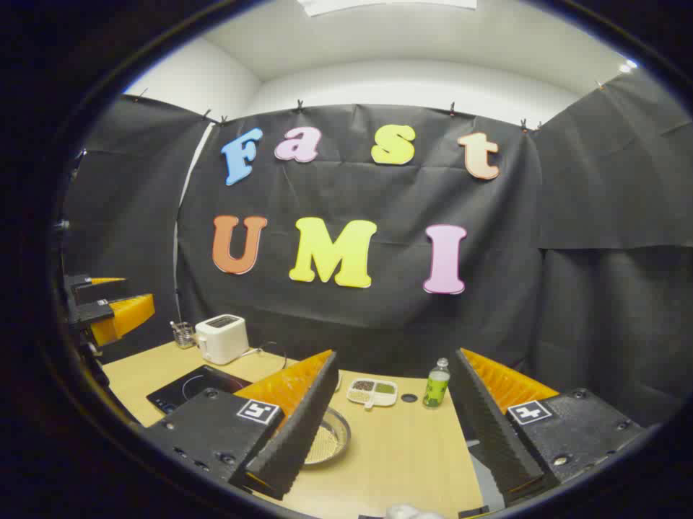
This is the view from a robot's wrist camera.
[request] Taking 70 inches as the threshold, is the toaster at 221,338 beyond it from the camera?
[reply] no
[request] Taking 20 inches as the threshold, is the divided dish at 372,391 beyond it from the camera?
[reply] yes
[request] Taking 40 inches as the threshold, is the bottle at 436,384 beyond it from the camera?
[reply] no
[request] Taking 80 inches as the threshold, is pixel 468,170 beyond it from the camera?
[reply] no
